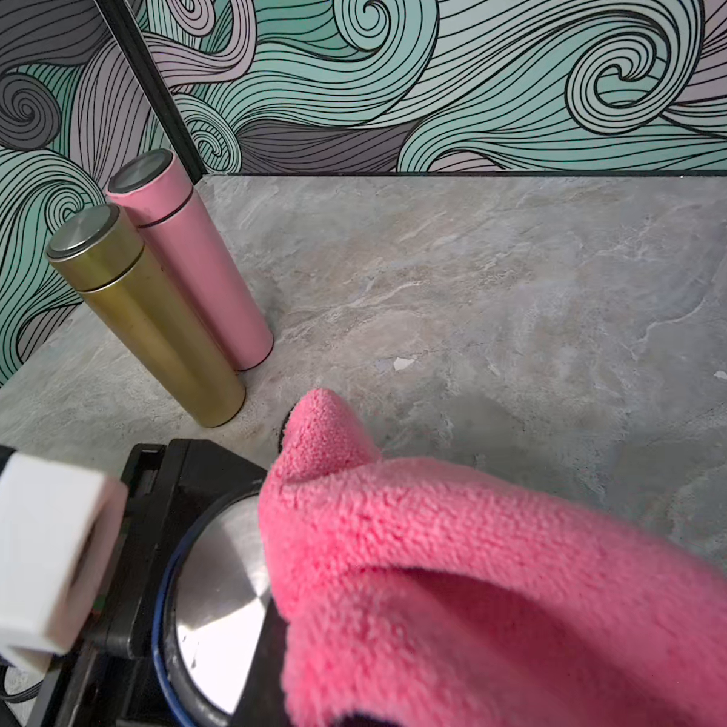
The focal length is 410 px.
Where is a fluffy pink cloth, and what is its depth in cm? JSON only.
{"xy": [468, 549], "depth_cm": 6.2}
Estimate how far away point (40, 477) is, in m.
0.08
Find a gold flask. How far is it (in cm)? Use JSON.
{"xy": [96, 251], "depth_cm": 28.7}
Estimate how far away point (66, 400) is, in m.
0.55
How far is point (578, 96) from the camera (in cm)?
48.6
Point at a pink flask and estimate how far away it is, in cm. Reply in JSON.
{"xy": [148, 188], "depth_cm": 32.0}
